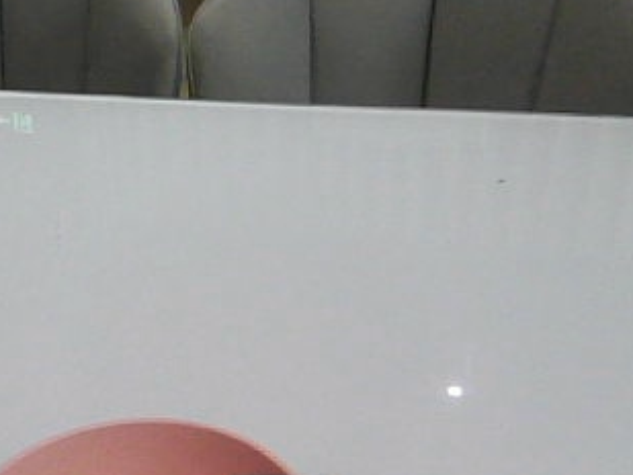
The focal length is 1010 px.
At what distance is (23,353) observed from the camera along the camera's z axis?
21.40 inches

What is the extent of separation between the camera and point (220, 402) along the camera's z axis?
0.509 m

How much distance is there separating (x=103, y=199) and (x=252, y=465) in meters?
0.365

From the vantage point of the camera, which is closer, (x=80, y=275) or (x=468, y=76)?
(x=80, y=275)

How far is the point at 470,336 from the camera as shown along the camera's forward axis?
0.571 meters

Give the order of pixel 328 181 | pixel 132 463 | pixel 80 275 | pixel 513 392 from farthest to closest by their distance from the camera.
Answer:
pixel 328 181 > pixel 80 275 > pixel 513 392 > pixel 132 463

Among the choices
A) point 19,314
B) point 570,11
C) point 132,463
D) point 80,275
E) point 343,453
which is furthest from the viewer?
point 570,11

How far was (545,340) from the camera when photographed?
1.868ft

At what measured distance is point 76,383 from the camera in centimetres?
51.9

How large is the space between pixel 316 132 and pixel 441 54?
35.0cm

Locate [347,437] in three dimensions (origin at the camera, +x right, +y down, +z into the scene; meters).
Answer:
(0.015, 0.097, 0.491)

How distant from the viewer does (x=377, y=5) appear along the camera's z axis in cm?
111.3

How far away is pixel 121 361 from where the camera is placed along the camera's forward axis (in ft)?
1.768

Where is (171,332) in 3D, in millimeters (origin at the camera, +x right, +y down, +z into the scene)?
(-82, 54, 564)

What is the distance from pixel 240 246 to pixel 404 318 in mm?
128

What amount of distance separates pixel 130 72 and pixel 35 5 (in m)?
0.166

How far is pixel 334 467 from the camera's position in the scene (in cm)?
47.1

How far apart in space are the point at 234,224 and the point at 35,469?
12.84 inches

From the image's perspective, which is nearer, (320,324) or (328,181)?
(320,324)

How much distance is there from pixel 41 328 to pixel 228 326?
10.8 cm

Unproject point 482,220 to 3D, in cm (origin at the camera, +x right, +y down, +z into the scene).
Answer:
(10.8, -1.1, 69.1)

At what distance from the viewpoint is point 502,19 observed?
108.7 cm

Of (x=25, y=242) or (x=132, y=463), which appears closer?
(x=132, y=463)
